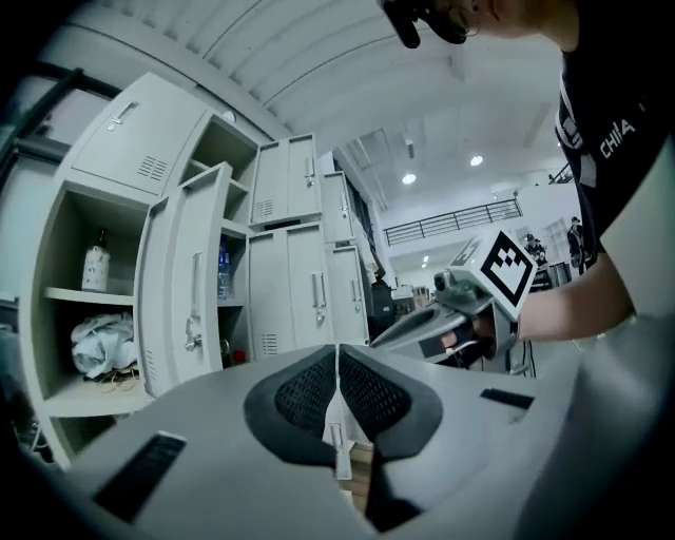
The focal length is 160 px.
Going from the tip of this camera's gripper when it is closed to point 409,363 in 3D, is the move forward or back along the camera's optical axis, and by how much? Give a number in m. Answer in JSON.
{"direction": "back", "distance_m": 0.040}

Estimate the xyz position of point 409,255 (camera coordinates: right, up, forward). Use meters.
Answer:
(3.097, 0.483, 6.526)

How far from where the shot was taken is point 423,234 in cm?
618.1

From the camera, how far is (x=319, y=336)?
0.415 m

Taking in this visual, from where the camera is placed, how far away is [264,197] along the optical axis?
52.7cm

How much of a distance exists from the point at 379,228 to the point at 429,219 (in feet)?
7.616

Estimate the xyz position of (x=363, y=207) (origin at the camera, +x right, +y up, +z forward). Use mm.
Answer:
(975, 2273, 5825)

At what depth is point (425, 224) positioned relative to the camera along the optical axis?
617.4 centimetres

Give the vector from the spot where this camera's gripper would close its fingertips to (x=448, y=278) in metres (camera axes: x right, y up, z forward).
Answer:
(0.125, 0.039, 0.059)

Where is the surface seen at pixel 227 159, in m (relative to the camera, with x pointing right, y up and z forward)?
(-0.522, 0.509, 0.585)

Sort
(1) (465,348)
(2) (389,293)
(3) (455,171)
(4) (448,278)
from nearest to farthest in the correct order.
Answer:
(1) (465,348) → (4) (448,278) → (2) (389,293) → (3) (455,171)

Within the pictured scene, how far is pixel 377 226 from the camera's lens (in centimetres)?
603.9

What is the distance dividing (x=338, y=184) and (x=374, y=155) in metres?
4.916

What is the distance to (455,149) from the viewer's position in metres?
4.166

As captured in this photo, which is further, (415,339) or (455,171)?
(455,171)

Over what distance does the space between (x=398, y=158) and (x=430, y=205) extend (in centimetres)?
259.8

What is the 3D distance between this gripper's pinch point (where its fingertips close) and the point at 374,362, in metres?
0.037

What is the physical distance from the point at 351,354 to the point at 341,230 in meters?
0.715

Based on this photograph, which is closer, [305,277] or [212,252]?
[212,252]

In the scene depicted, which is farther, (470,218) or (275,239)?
(470,218)

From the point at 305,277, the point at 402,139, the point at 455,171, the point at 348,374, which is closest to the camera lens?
the point at 348,374

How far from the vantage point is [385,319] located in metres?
1.490

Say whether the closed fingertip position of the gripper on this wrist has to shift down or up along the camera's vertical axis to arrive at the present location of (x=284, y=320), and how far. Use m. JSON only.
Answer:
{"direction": "down", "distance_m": 0.098}

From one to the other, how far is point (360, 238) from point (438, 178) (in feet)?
21.490

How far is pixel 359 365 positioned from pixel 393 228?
717.6 cm

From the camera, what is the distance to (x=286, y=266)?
0.457 m

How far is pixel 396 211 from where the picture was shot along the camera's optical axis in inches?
260.10
